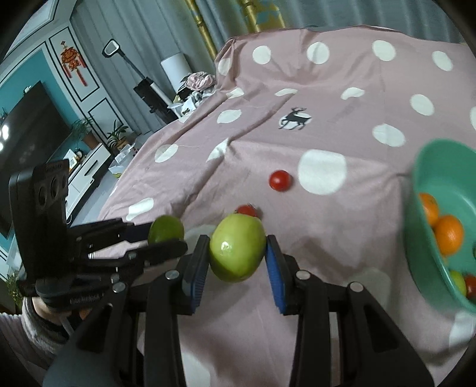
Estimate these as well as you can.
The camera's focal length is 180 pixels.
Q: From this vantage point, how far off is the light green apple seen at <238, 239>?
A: From where the picture was taken, the light green apple seen at <238, 239> is about 9.8 cm away.
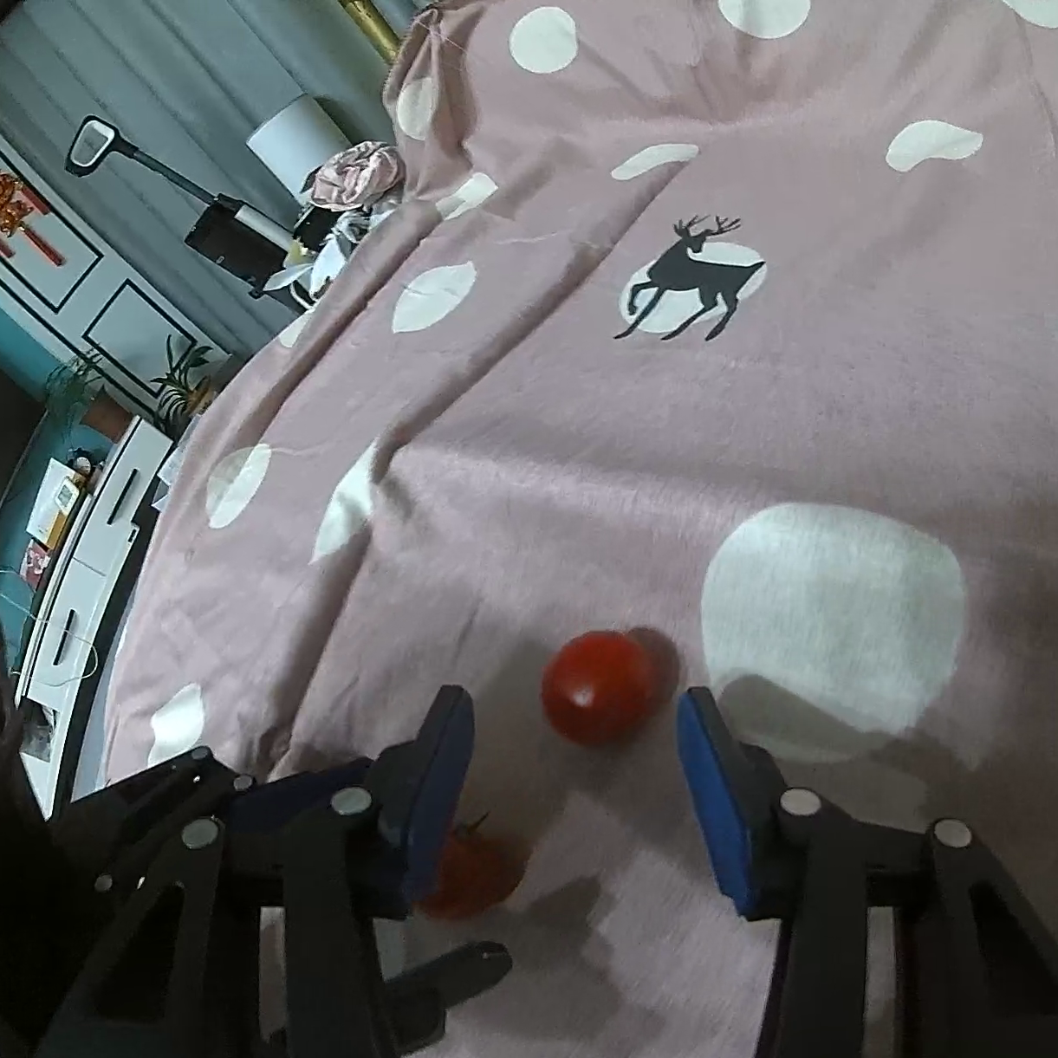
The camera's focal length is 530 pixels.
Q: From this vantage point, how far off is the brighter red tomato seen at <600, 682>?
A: From where the picture was taken, the brighter red tomato seen at <600, 682> is about 12.9 cm away.
